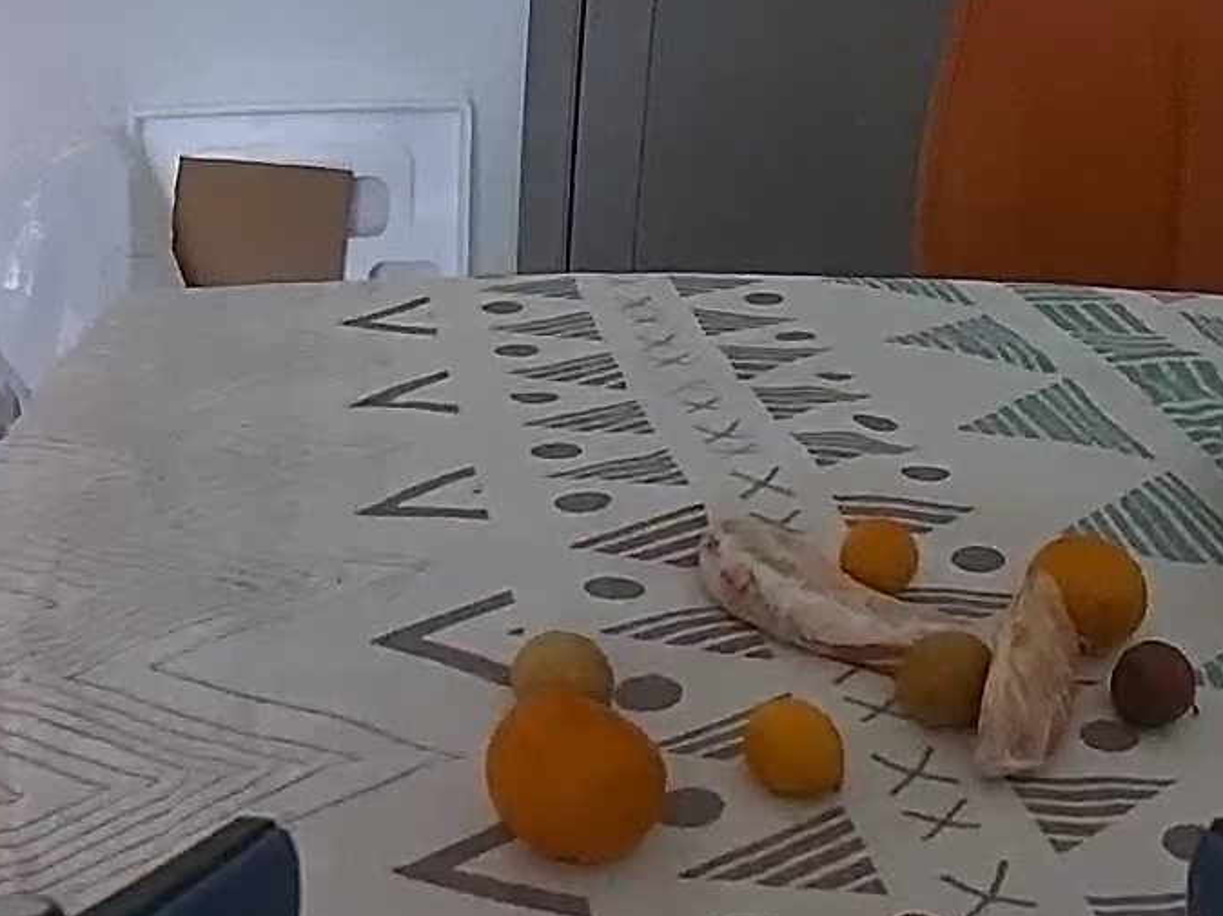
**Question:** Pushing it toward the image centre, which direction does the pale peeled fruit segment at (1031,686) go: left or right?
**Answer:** left

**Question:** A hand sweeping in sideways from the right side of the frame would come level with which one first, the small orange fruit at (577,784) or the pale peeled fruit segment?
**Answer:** the pale peeled fruit segment

